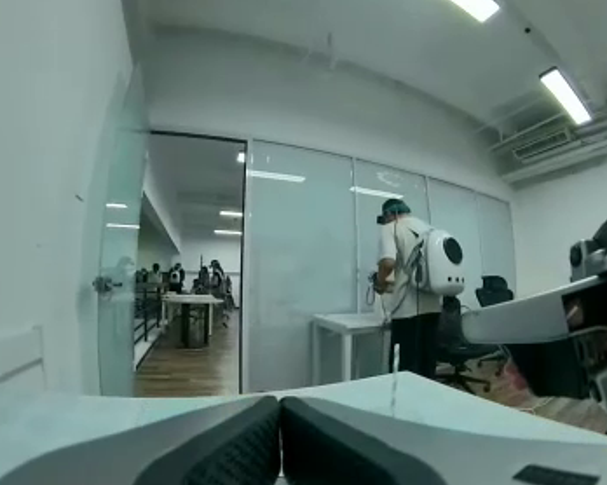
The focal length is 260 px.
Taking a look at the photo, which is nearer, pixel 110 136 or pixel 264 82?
pixel 110 136

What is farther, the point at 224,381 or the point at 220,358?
the point at 220,358

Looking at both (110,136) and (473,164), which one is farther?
(473,164)

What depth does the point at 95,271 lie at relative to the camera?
3.490ft

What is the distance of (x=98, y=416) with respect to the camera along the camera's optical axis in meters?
0.330

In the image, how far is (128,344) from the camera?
1404mm

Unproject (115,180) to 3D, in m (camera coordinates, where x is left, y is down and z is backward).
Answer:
(0.952, -0.337, -1.152)

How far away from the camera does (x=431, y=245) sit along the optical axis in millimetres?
1617

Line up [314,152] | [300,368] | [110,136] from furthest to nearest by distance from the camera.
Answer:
1. [314,152]
2. [300,368]
3. [110,136]

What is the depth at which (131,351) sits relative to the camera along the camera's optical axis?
4.833 ft

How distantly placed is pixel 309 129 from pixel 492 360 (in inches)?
129.05

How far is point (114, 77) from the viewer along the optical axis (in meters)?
1.112

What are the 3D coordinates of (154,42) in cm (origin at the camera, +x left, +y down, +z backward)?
(129.4, -185.4, -187.7)

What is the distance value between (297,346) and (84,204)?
5.863 ft

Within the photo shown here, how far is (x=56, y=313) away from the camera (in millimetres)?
720

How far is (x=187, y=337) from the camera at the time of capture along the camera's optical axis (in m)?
3.279

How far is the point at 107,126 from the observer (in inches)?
44.85

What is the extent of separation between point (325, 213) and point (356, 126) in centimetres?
106.8

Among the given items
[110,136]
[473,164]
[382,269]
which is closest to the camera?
[110,136]

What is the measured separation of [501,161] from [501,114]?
1.081 m

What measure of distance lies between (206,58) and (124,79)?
1.078m

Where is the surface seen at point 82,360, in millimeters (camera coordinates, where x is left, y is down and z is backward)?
(995, 524, -884)

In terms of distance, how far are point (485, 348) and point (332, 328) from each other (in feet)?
5.016
